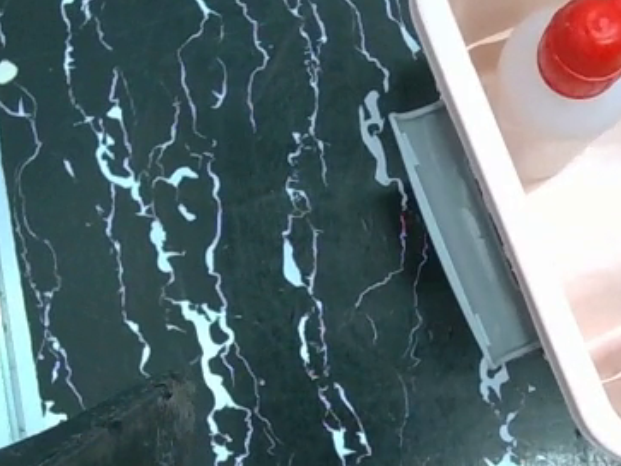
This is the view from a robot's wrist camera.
the red nozzle seen at (580, 55) depth (from camera) - 261 millimeters
distance between the red nozzle seen at (580, 55) and the point at (510, 328) - 102 millimeters
additional distance the point at (62, 182) beyond the point at (117, 446) - 317 millimeters
measured depth of the point at (449, 41) - 265 millimeters
the point at (584, 252) depth from viewpoint - 390 millimeters
the point at (110, 302) distance to camera - 424 millimeters
the point at (236, 84) depth - 426 millimeters
